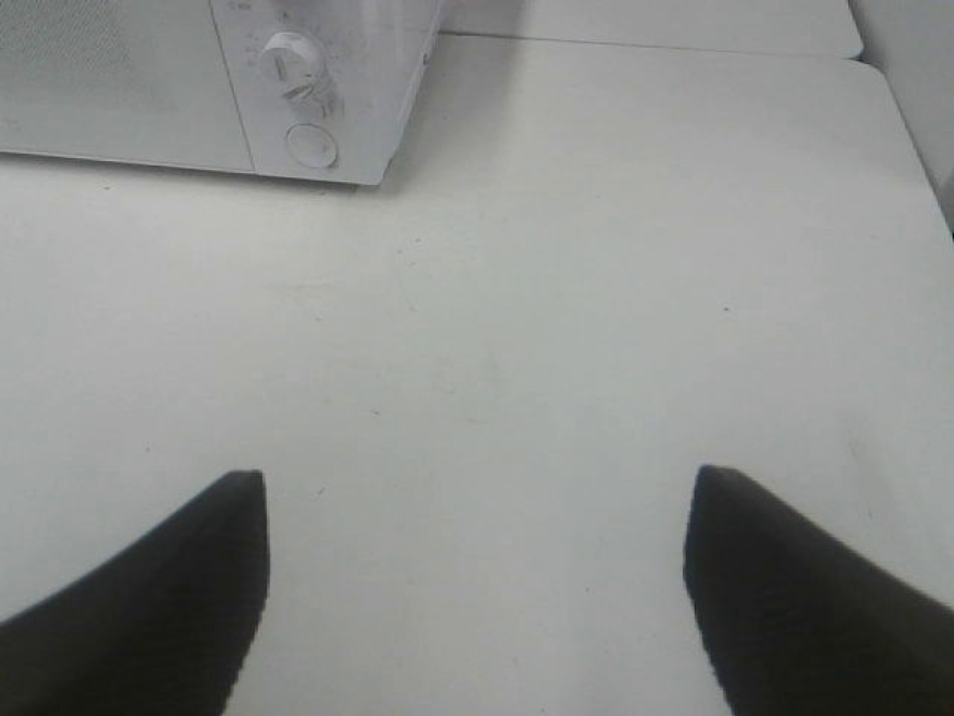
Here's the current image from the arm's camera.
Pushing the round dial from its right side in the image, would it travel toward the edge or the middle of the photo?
The edge.
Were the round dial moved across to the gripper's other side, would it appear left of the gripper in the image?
No.
